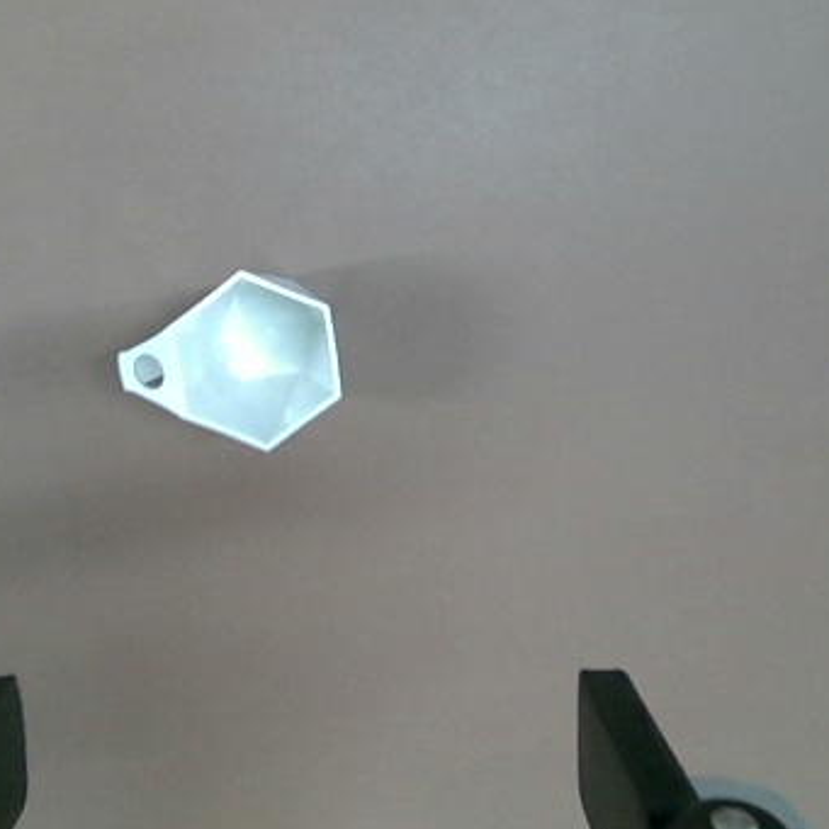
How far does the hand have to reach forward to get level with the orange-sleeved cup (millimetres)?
There isn't an orange-sleeved cup in this view.
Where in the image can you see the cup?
(234, 363)
